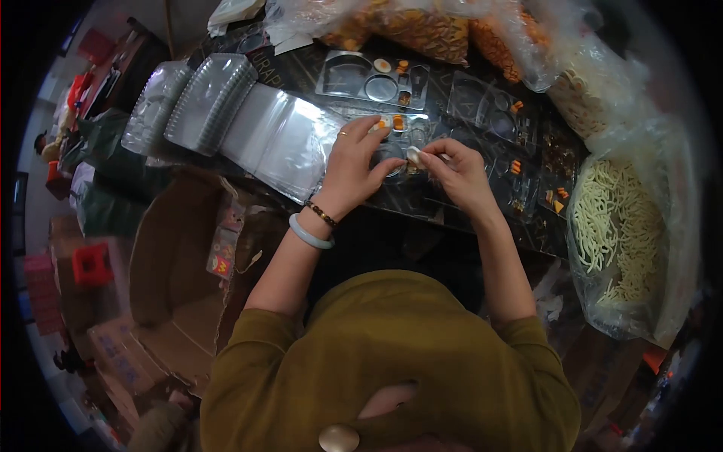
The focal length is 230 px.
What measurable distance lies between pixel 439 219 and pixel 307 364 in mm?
299

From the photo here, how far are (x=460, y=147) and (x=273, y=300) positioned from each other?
31.9 centimetres

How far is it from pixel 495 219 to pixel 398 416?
0.246m

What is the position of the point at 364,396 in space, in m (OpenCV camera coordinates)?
(-0.001, 0.140, 0.157)

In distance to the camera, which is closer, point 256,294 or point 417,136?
point 256,294

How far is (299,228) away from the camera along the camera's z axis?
29.3 centimetres

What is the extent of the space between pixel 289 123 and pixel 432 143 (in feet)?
0.848

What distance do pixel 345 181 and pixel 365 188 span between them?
1.07 inches

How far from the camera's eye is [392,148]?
374 mm

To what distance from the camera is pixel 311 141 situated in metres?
0.375

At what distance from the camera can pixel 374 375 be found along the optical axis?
0.175 metres

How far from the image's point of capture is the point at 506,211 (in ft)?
1.203

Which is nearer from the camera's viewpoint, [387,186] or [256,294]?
[256,294]

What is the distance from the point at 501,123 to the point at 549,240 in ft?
0.839

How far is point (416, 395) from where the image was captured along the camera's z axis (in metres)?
0.158

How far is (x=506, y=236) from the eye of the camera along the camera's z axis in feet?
0.874

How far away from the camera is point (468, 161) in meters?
0.252

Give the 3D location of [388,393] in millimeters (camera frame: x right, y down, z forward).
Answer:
(19, 140, 160)

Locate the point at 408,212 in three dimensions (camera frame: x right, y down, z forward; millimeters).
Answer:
(70, -27, 378)

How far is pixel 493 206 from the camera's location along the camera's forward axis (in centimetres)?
26.2
